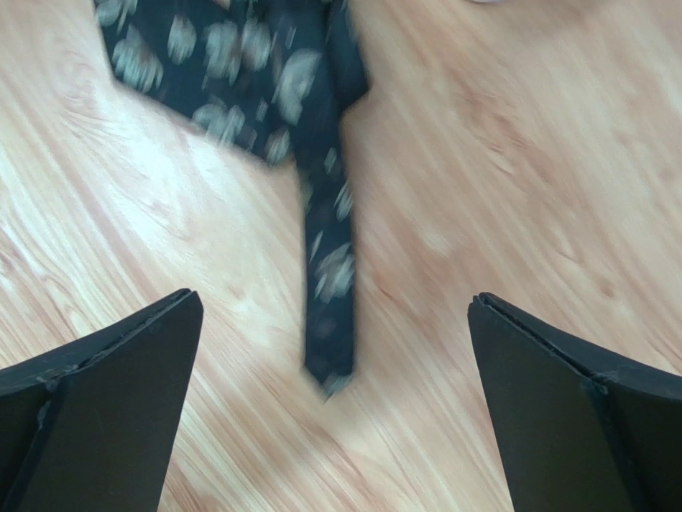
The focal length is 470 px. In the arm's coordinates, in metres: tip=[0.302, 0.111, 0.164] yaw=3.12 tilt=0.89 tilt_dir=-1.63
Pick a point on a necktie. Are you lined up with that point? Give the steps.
Necktie: at (250, 65)
Going straight down, the gripper lands at: (326, 281)
Offset right in the image ~ -0.048 m
Offset up in the image ~ 0.138 m
Image right, in the arm's axes = (cos(yaw), sin(yaw)) = (cos(3.12), sin(3.12)) = (-1.000, 0.022)
Image up, in the arm's axes = (-sin(yaw), cos(yaw)) = (-0.022, -1.000)
Move = offset right * image right + offset up * image up = -0.048 * (-1.000, 0.022) + 0.138 * (-0.022, -1.000) = (0.045, -0.139) m
New position = tip + move = (0.302, 0.111) + (0.045, -0.139) = (0.347, -0.028) m
Length of the move = sqrt(0.045**2 + (-0.139)**2) = 0.146 m
Lined up (within 0.02 m)? 0.146 >= 0.02, so no
